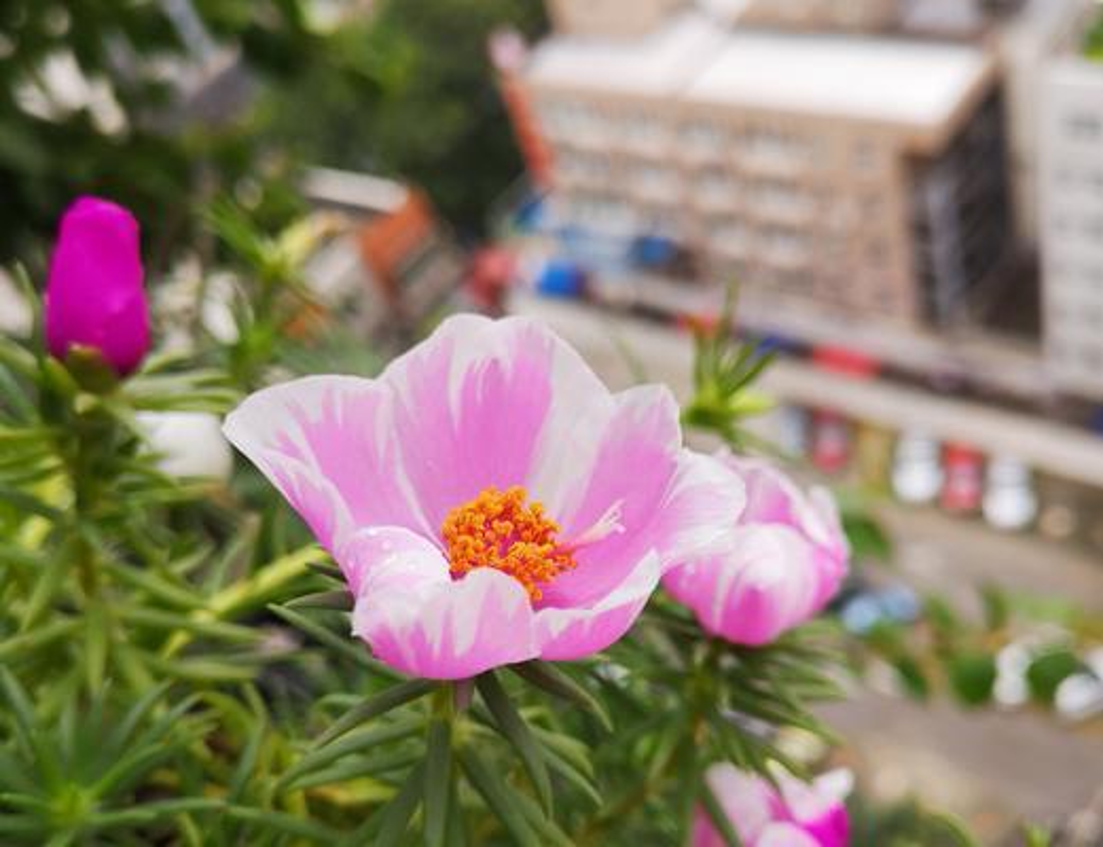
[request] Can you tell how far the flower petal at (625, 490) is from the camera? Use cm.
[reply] The flower petal at (625, 490) sits about 22.1 centimetres away.
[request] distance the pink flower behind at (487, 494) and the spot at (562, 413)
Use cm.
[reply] 1.1 centimetres or so.
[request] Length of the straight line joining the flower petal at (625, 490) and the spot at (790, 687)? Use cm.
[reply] Roughly 4.4 centimetres.
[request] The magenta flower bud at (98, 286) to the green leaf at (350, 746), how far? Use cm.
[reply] Looks like 5.5 centimetres.
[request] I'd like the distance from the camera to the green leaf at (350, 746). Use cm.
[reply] It's 22.1 centimetres away.
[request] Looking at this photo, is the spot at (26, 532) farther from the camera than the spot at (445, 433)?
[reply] yes
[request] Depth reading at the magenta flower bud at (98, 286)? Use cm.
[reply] Approximately 23.9 centimetres.
